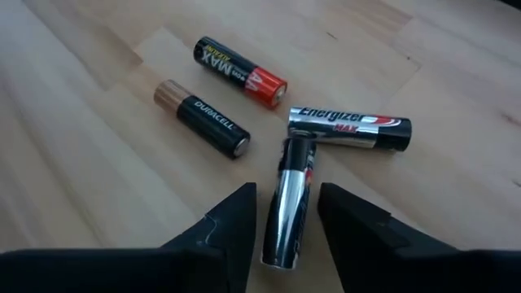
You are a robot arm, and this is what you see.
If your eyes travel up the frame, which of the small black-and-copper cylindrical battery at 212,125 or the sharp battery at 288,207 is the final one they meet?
The small black-and-copper cylindrical battery

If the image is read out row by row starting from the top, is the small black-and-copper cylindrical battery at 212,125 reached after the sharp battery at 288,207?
No

